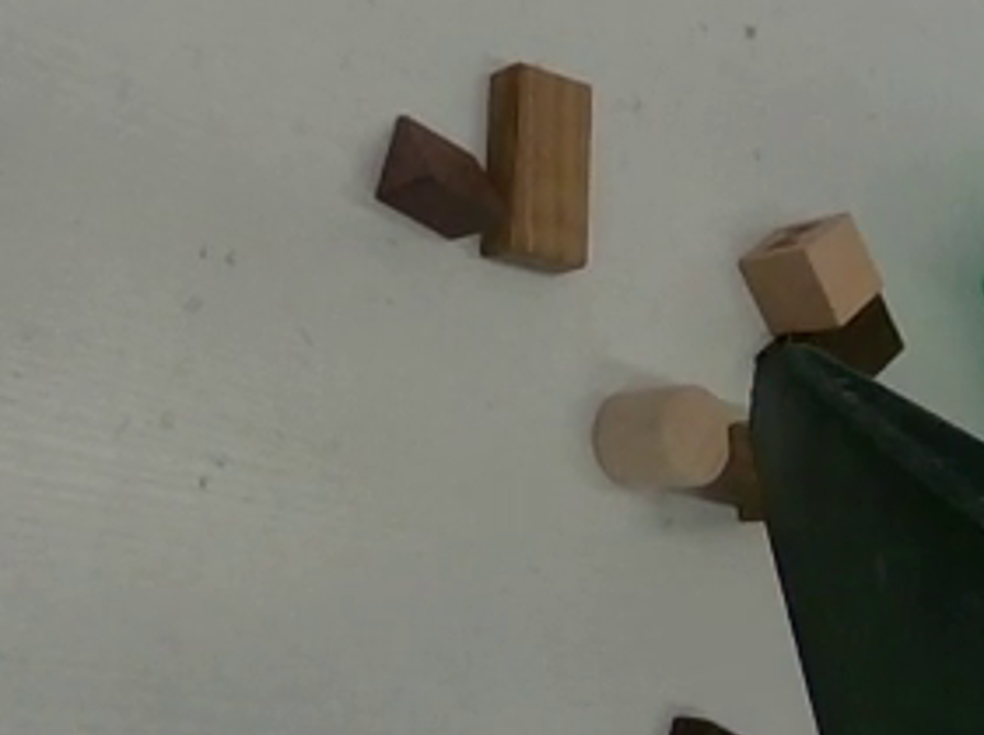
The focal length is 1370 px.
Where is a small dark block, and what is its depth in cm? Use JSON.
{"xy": [432, 183], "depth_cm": 37.9}
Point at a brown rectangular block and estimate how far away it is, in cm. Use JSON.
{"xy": [541, 113], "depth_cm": 41.3}
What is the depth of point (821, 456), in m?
0.12
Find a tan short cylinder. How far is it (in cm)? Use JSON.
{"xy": [656, 439], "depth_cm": 39.5}
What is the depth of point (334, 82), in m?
0.39
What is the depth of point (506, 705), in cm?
38.1
